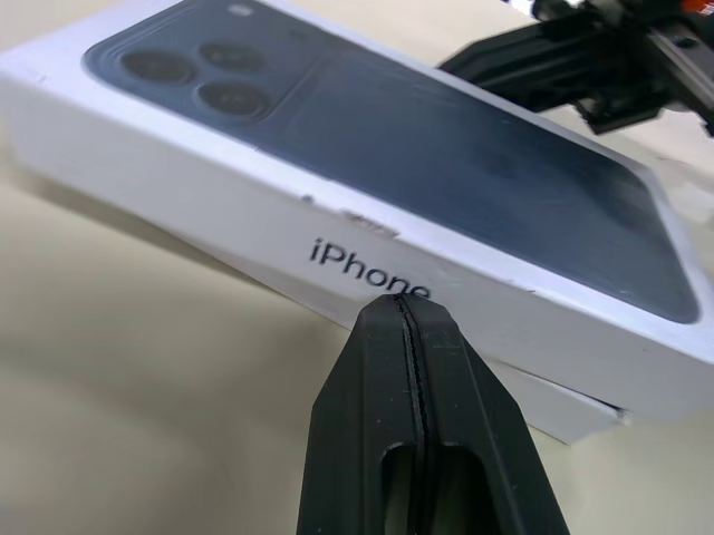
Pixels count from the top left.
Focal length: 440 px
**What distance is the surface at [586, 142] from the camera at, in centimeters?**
15.7 centimeters.

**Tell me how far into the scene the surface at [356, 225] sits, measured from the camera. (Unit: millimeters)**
89 millimeters.

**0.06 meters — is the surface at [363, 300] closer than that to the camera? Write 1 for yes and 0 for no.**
0

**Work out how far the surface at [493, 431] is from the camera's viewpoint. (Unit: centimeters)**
5.9 centimeters.

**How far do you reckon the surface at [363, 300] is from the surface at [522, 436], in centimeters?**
5.0 centimeters.

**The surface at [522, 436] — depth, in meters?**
0.061 meters.

